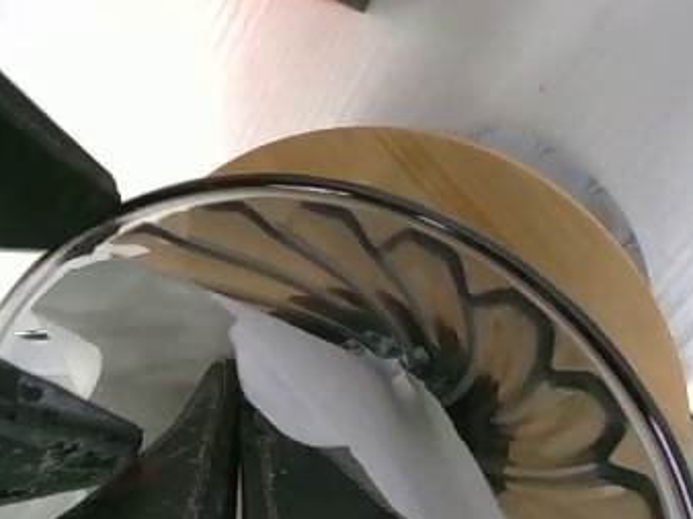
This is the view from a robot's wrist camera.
how far the point at (128, 60) from the point at (542, 81)
Report lengths in centimetres. Answer: 13.8
Which is at less depth: the point at (542, 81) or the point at (525, 290)? Answer: point at (525, 290)
Tell me how far into the scene the point at (400, 23) sits, measured from the camera. Report lengths in centimetres. Answer: 25.1
how far is the point at (456, 1) from the point at (400, 23) in real life
Report lengths in centimetres. Answer: 1.8
